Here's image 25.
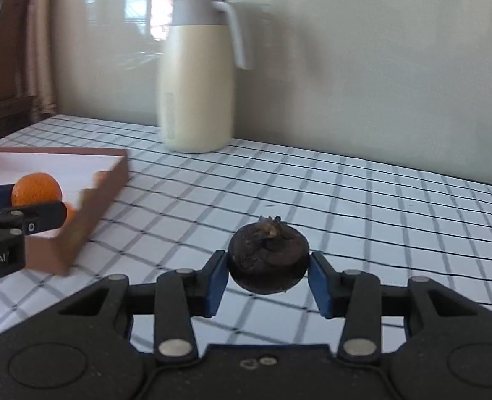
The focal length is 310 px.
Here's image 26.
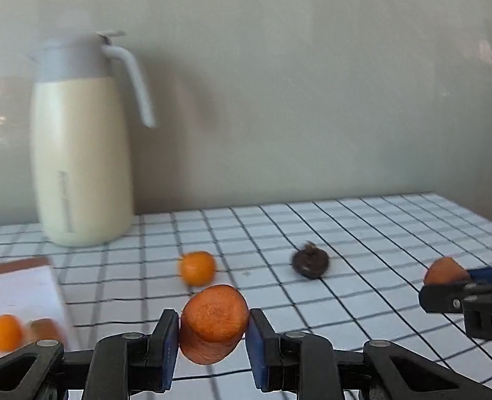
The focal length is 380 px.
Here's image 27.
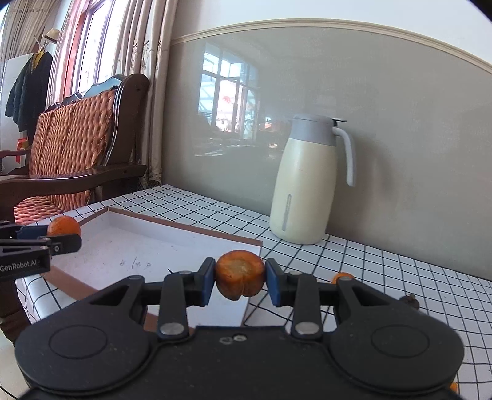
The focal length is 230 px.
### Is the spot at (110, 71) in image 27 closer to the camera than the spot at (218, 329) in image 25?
No.

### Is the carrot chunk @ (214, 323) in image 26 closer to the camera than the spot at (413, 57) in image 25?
Yes.

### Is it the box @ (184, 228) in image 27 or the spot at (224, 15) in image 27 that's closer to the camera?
The box @ (184, 228) in image 27.

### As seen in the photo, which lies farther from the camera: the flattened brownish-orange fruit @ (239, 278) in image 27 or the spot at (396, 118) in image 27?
The spot at (396, 118) in image 27.

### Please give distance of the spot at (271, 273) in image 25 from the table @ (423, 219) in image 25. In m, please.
0.323 meters.

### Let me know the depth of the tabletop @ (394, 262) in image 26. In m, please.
0.454 meters.

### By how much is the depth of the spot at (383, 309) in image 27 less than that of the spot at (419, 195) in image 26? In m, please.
0.660 meters.

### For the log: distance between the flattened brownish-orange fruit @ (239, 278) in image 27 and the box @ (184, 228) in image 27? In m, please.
0.310 meters.

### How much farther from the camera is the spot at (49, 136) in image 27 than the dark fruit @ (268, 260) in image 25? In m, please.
0.896 meters.

